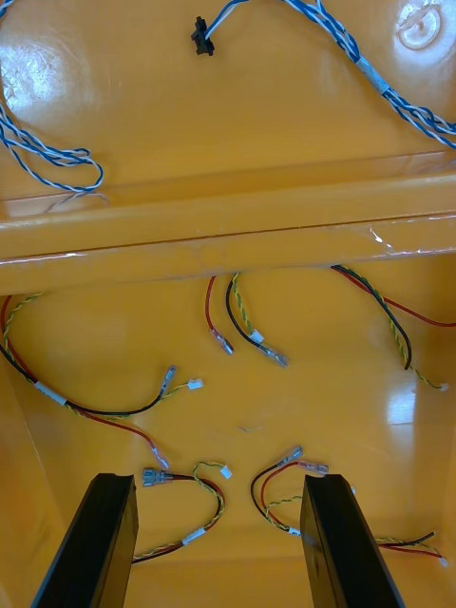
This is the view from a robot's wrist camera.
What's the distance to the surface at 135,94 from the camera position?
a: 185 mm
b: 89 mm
a
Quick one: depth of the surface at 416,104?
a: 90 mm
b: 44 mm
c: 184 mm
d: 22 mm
c
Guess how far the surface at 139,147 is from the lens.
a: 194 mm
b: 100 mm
a
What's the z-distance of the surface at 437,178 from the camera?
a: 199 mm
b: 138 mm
b
